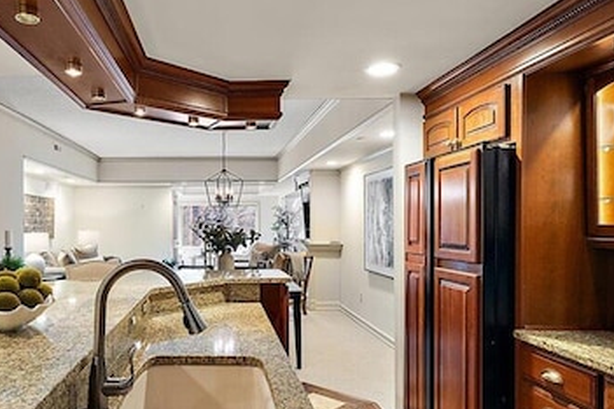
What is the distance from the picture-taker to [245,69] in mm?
2708

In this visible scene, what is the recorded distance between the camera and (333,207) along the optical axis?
737cm

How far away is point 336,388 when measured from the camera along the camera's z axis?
3.90 m

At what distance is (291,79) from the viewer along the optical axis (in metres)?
2.93

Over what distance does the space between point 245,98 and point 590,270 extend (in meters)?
2.04

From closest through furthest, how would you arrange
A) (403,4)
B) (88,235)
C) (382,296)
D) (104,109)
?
(403,4) < (104,109) < (382,296) < (88,235)

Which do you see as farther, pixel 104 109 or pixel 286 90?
pixel 286 90

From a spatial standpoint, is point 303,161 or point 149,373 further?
point 303,161

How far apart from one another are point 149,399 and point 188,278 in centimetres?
159

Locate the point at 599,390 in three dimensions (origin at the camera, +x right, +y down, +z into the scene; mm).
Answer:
(1039, 692, 1916)

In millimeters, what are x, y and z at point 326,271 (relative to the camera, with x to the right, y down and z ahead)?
(235, 1058, 7362)

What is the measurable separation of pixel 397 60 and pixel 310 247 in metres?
4.86

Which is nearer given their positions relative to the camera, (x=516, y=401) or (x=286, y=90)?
(x=516, y=401)

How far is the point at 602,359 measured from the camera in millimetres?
1935

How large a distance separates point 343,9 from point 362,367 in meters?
3.45

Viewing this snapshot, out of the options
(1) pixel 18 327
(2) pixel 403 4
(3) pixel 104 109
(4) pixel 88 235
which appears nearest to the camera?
(1) pixel 18 327

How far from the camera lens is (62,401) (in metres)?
0.93

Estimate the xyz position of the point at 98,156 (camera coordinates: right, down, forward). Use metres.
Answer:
(-3.73, -0.87, 7.82)

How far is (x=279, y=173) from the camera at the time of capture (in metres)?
8.68

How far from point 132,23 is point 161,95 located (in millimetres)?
621

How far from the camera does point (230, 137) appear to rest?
6.74m

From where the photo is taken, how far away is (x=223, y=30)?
2144 mm

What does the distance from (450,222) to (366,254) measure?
373 cm
